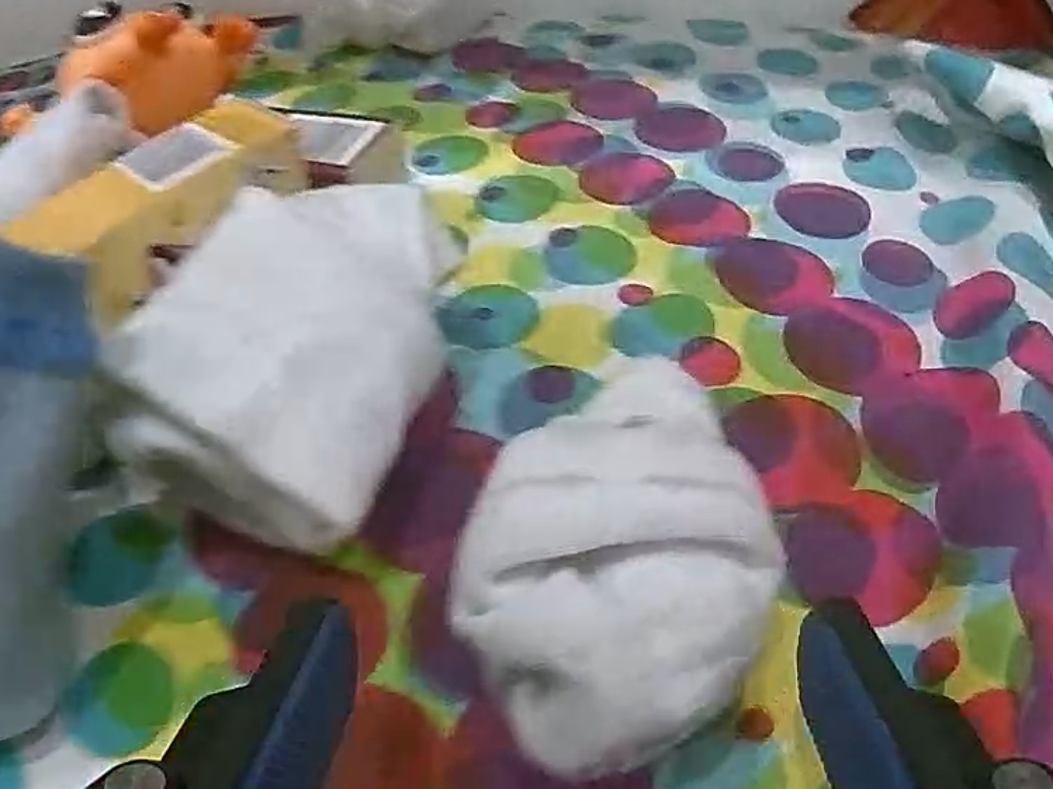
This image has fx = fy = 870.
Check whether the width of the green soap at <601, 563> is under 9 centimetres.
green soap not visible
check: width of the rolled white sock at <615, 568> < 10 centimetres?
yes
